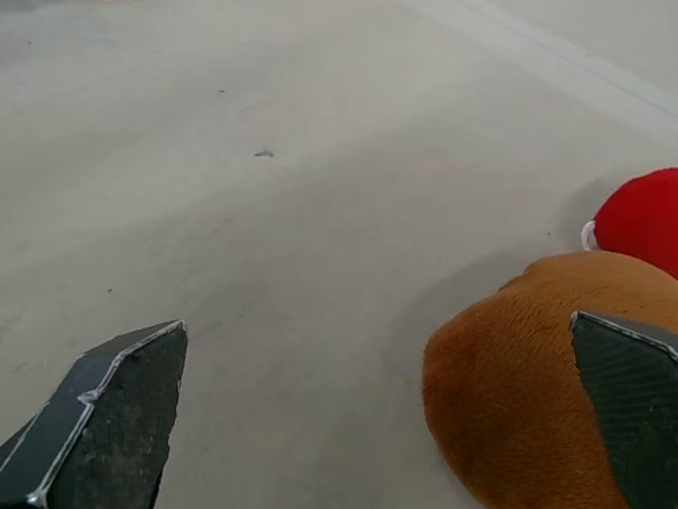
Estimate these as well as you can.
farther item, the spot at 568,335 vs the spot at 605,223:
The spot at 605,223
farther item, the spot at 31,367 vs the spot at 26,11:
The spot at 26,11
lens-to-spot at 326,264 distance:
19.0 centimetres
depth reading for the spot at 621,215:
20.4 centimetres
